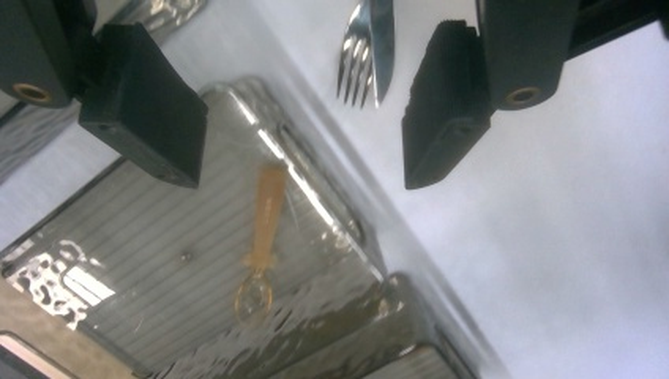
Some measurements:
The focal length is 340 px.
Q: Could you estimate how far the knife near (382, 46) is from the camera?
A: The knife near (382, 46) sits about 21 cm away.
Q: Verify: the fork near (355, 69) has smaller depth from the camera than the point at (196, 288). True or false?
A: true
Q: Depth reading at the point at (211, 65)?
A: About 22 cm.
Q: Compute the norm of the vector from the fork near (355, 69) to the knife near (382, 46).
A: Estimated: 2 cm.
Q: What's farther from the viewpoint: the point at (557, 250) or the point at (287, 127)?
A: Looks like the point at (557, 250).
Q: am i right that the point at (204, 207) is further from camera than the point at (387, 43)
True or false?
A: true
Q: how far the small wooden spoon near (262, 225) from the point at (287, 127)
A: It's about 8 cm.
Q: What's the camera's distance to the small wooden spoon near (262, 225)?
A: I'd say 25 cm.
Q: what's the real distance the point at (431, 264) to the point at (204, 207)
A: I'd say 18 cm.
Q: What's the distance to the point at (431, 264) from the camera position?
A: The camera is 28 cm from the point at (431, 264).
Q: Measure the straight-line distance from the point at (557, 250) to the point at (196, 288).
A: approx 30 cm
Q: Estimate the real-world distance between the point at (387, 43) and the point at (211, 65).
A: Best guess: 11 cm.
